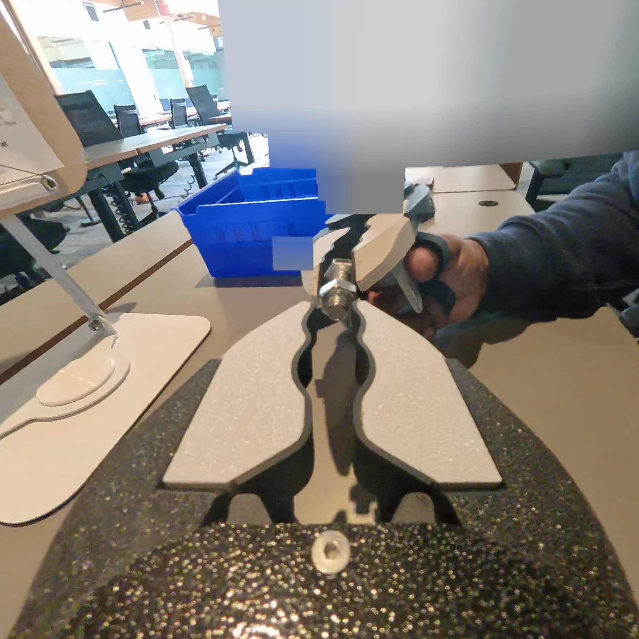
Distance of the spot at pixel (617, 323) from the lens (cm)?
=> 29.1
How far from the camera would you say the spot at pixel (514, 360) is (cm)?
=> 27.0
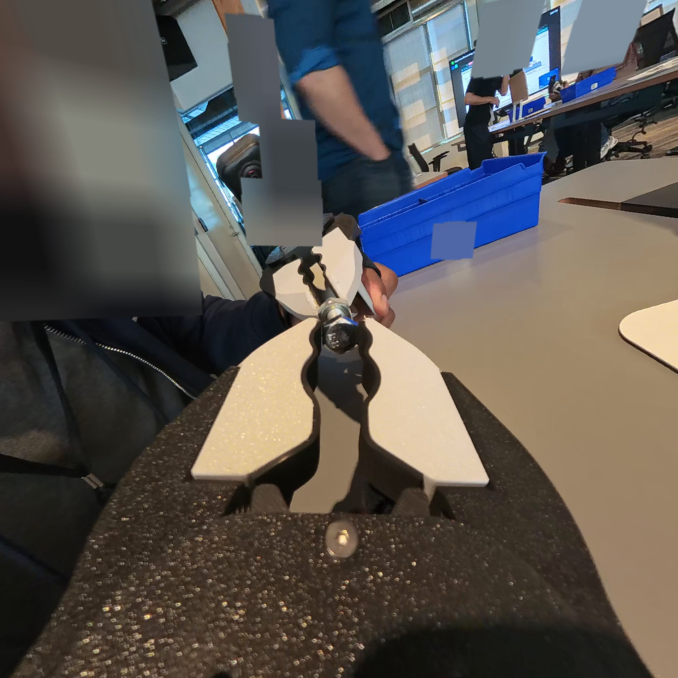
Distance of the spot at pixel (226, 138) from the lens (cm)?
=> 429.4
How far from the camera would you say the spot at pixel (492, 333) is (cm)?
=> 28.4
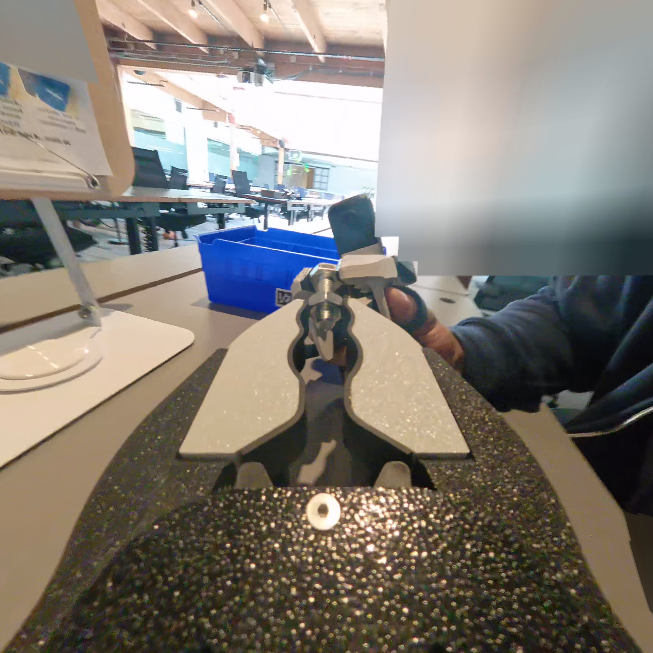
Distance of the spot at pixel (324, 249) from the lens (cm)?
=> 56.3
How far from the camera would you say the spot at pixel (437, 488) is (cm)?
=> 5.6
